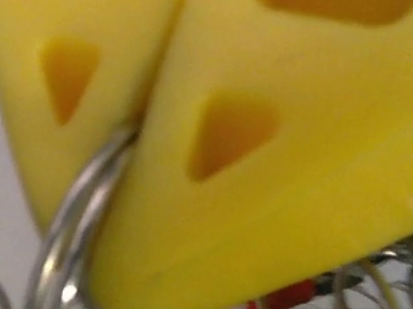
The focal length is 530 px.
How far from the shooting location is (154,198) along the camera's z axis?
0.035 metres

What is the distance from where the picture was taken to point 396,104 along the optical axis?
34 mm

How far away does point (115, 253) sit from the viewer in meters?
0.035

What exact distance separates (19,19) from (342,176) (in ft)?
0.084

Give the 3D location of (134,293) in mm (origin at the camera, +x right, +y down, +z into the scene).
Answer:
(-5, 9, 35)

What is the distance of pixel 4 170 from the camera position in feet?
0.844

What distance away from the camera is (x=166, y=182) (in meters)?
0.035

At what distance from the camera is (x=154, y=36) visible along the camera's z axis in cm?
3.7

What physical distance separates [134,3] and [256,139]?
13 mm

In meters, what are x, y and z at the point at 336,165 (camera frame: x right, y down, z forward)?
(0.008, 0.001, 0.034)

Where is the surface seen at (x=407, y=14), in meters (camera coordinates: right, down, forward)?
(0.013, -0.009, 0.037)

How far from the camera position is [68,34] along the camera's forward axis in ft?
0.124

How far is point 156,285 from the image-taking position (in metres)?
0.035

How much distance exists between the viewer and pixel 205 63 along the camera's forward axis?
36 millimetres

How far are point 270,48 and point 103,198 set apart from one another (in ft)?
0.049
